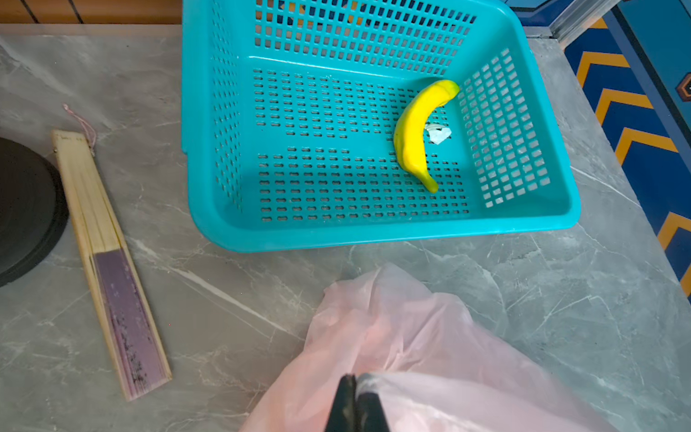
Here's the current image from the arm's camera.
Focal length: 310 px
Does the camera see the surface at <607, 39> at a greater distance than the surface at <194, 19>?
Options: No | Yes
Yes
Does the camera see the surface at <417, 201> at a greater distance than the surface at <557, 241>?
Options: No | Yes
No
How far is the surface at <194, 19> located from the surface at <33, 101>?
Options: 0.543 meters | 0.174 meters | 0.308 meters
0.174 meters
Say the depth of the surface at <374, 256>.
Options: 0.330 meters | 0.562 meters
0.330 meters
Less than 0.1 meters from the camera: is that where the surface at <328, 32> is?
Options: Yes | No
No
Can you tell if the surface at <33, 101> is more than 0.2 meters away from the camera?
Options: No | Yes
Yes
